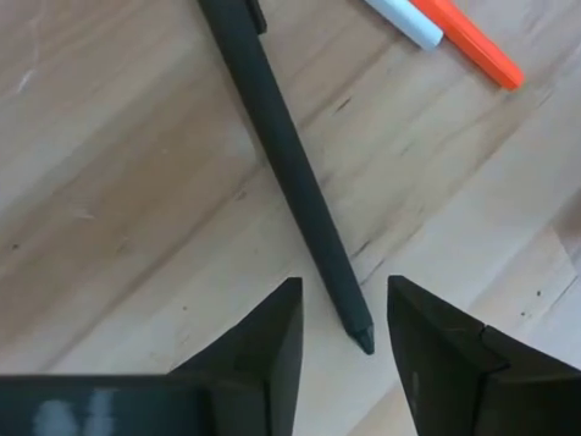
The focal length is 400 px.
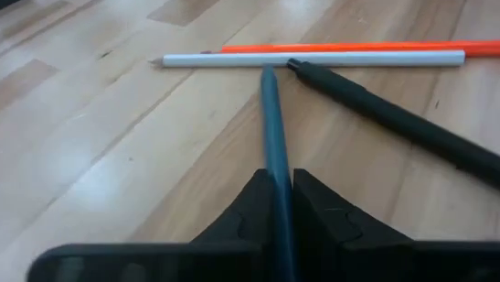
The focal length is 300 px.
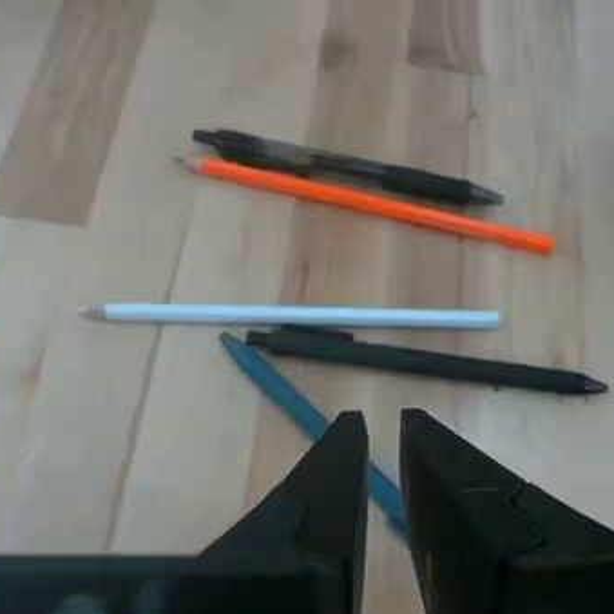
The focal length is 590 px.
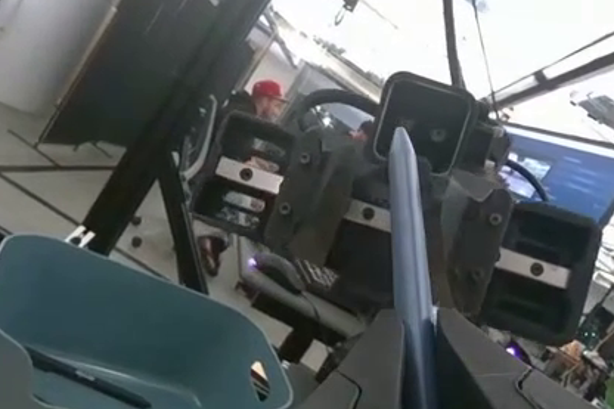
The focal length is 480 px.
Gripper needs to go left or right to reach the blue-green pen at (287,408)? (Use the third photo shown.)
Left
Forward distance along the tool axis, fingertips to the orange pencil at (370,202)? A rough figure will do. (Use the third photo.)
Approximately 17 centimeters
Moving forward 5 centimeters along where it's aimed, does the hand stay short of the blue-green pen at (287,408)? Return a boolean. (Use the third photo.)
True
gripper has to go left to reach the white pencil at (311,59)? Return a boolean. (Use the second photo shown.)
False
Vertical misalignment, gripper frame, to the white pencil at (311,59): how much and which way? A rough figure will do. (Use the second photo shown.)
Up 3 centimeters
